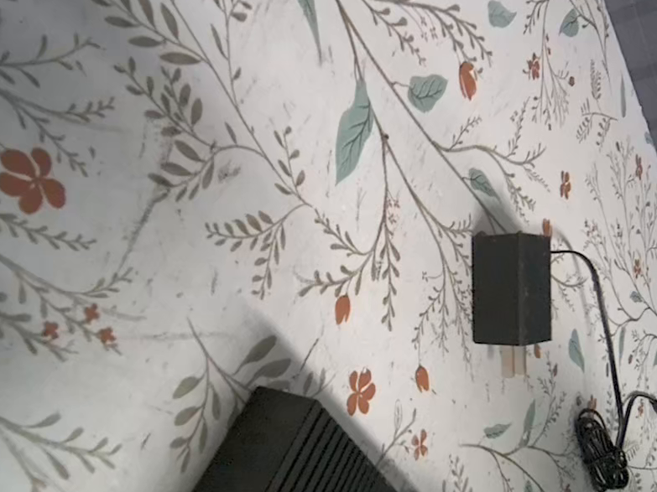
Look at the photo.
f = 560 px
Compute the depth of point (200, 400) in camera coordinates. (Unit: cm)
16.3 cm
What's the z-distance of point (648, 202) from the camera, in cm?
46.8 cm
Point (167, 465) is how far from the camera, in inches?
6.1 in
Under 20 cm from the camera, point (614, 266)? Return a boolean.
False
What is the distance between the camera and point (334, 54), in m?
0.212 m
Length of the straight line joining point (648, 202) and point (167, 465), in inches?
17.8 in
